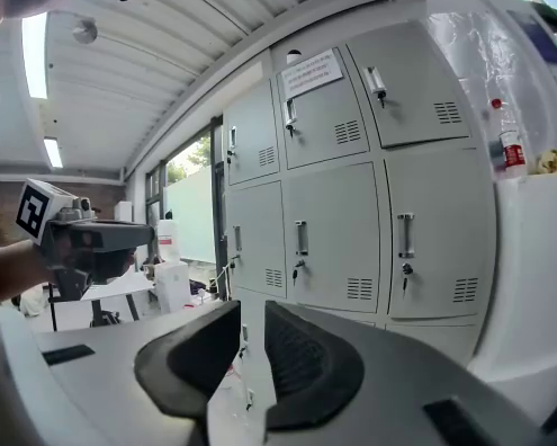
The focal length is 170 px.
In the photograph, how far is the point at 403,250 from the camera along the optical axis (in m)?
0.396

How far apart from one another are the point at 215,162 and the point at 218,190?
1.108 feet

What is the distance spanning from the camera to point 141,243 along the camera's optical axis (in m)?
0.179

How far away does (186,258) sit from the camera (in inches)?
93.69

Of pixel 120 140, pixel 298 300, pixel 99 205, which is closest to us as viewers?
pixel 298 300

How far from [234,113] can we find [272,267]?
706mm

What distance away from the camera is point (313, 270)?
52.9 centimetres

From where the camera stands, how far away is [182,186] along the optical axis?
2.361 m

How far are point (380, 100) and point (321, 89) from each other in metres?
0.202

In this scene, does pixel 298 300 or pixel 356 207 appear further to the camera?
pixel 298 300

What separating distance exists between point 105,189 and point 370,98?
209.79 inches

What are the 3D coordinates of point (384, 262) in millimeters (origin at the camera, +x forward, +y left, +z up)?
(423, -283, -106)

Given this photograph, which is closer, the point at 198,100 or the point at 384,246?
the point at 384,246

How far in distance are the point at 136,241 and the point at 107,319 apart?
204.0 centimetres

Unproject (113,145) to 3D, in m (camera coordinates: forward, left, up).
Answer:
(2.163, 3.117, 1.489)

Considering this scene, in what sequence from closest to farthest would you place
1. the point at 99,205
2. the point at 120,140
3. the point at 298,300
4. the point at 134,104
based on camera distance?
the point at 298,300 → the point at 134,104 → the point at 120,140 → the point at 99,205

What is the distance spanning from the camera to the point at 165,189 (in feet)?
8.893

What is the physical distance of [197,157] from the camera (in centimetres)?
219.6

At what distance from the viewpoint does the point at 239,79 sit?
131.2 centimetres

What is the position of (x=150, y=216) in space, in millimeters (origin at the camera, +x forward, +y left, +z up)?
(3141, 2837, 123)

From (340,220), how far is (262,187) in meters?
0.302

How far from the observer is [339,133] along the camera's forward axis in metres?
0.472
